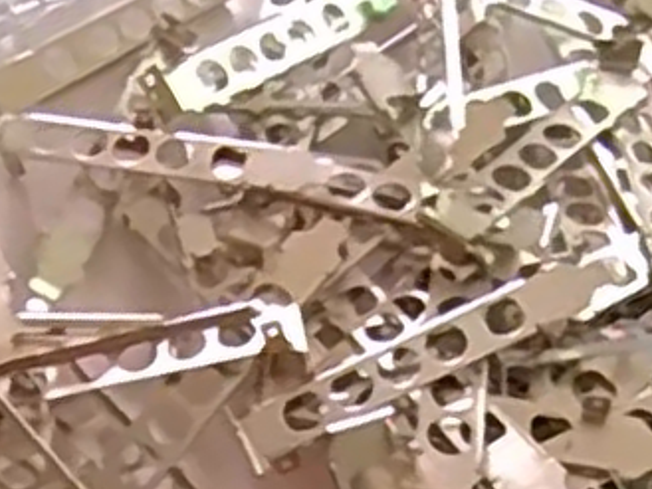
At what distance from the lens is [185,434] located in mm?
364

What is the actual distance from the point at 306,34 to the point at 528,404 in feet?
0.567

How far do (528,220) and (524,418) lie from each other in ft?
0.220

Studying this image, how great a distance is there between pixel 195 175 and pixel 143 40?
77mm

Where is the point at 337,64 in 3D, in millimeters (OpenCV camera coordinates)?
(4, -67, 456)

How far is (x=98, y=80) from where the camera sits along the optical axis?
45.1 cm

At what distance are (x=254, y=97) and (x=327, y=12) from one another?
0.056m

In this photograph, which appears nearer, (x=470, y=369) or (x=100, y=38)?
(x=470, y=369)

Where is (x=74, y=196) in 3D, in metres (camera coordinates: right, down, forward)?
(-0.086, -0.016, 0.416)

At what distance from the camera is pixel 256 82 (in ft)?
1.437

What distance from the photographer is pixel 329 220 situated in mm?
398

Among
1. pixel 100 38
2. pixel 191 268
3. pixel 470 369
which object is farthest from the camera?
pixel 100 38

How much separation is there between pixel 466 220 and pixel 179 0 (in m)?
0.156

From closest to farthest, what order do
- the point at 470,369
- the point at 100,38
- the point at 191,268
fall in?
the point at 470,369 → the point at 191,268 → the point at 100,38

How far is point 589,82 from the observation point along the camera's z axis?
450 millimetres

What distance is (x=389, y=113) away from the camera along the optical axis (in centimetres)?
43.1

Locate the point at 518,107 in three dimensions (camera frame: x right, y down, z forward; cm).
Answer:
(6.8, -4.9, 44.6)

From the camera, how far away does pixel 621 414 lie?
0.363m

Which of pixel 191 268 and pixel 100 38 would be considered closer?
pixel 191 268

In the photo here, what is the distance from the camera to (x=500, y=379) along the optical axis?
1.199 ft

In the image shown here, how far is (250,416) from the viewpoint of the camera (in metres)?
0.364

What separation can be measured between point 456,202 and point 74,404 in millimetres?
136
